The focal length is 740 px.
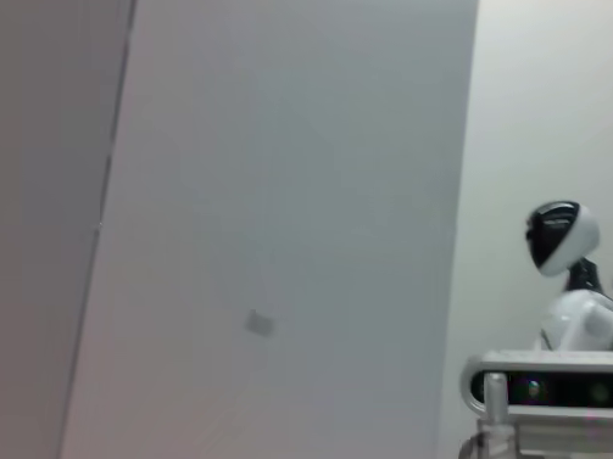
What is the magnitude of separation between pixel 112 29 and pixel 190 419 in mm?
442

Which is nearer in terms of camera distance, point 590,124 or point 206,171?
point 206,171

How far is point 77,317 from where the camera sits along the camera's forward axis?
0.839 meters

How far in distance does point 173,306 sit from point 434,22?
0.429 m

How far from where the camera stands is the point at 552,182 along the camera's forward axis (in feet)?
8.532

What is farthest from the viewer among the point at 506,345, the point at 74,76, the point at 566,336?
the point at 506,345

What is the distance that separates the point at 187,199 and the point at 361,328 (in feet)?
0.799

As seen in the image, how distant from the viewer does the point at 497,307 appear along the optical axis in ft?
8.409

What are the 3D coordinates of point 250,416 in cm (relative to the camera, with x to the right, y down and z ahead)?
(-6.0, 20.1, 80.7)

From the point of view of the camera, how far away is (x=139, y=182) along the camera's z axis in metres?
0.853

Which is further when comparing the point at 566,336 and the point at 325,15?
the point at 566,336

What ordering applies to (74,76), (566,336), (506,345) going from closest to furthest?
(74,76)
(566,336)
(506,345)

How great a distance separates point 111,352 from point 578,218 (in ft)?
5.046

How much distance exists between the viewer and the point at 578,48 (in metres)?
2.659

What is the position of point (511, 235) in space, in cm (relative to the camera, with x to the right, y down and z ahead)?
(71.8, 2.1, 259.4)

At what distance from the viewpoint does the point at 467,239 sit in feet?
8.596

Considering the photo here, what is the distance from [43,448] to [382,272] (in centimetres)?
40.1

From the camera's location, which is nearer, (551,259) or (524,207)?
(551,259)

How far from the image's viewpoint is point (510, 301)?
2.558 metres

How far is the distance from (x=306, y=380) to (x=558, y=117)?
6.944 ft

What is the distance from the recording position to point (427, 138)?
2.656ft

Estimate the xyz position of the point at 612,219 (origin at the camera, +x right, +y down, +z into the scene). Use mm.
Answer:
(1053, -34, 2548)

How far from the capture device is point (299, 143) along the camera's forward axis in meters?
0.830
